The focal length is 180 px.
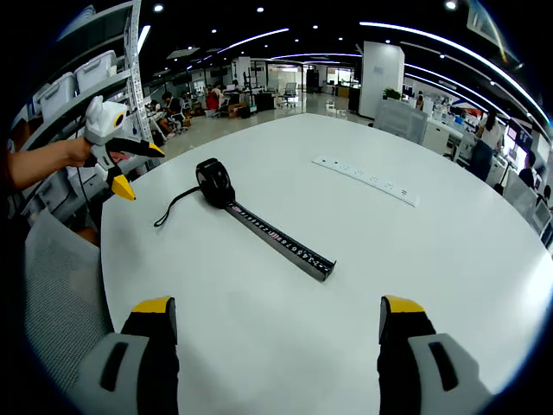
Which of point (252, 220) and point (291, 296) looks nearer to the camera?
point (291, 296)

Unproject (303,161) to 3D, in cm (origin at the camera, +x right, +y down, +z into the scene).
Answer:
(6.5, -14.7, 48.8)

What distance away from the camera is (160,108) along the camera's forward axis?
336.2 centimetres

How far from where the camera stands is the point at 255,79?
201.12 inches

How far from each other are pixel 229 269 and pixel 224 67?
7.093 metres

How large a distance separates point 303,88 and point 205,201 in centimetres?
689.4

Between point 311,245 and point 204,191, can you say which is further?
point 204,191

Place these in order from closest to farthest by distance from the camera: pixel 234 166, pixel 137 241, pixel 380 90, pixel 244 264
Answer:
pixel 244 264, pixel 137 241, pixel 234 166, pixel 380 90

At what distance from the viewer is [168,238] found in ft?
0.954

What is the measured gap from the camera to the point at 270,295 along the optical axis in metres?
0.215

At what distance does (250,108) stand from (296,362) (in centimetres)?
498.2

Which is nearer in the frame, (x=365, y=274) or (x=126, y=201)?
(x=365, y=274)

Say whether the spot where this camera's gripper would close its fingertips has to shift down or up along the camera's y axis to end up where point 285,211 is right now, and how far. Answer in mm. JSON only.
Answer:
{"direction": "up", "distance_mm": 67}

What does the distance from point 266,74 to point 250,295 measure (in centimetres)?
705.2

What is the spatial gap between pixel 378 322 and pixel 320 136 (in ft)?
2.178

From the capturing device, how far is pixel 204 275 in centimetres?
23.7

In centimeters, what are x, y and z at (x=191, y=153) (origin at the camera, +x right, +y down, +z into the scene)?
(-33.1, -22.8, 59.7)

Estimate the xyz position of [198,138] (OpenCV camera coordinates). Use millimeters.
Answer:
(-1600, -1481, 3101)

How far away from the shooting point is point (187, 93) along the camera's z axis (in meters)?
4.449

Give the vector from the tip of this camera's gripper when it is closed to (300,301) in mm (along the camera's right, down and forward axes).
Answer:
(21, 46, 82)

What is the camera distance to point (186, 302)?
0.665ft

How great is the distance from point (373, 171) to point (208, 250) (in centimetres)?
44.8

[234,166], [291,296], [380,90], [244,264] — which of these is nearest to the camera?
[291,296]

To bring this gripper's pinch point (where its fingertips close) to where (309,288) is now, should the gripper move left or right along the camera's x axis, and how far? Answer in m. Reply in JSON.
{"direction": "right", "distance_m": 0.034}

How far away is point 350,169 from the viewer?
17.66 inches

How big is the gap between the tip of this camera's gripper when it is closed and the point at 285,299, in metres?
0.095

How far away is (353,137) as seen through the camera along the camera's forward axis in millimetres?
664
